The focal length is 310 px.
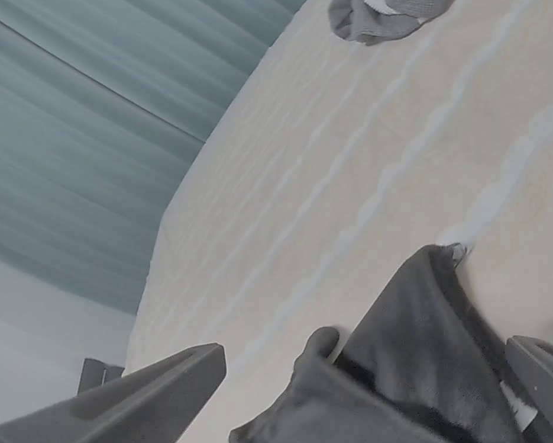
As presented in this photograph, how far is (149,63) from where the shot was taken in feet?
4.503

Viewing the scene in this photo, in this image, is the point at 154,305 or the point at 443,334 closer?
the point at 443,334

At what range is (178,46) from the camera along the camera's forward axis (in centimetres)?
132.8

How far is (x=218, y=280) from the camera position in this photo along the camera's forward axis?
43.2cm

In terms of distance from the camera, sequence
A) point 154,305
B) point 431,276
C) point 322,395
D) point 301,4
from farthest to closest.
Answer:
point 301,4 → point 154,305 → point 322,395 → point 431,276

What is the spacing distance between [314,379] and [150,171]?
178.8 centimetres

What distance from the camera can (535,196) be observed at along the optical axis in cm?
10.8

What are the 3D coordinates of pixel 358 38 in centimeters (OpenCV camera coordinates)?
(8.8, -21.6, 31.6)

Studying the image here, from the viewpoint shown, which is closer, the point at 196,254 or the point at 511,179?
the point at 511,179

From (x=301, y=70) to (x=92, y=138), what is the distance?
5.052 ft

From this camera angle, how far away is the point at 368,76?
11.44 inches

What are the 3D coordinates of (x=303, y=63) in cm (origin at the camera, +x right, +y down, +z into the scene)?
(4.1, -30.4, 54.9)

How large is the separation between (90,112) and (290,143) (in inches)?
62.49

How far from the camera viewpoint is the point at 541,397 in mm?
57

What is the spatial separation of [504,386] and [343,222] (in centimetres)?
15.9

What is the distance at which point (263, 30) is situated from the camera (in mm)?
1290

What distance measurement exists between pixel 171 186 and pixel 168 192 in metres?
0.050

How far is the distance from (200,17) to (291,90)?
1.076 metres

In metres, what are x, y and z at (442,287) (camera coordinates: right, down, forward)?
(0.074, 0.032, 0.125)

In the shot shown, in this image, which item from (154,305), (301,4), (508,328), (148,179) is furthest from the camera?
(148,179)

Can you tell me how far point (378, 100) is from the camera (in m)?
0.255

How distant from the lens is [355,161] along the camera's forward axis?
249 mm

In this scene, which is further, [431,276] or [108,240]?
[108,240]
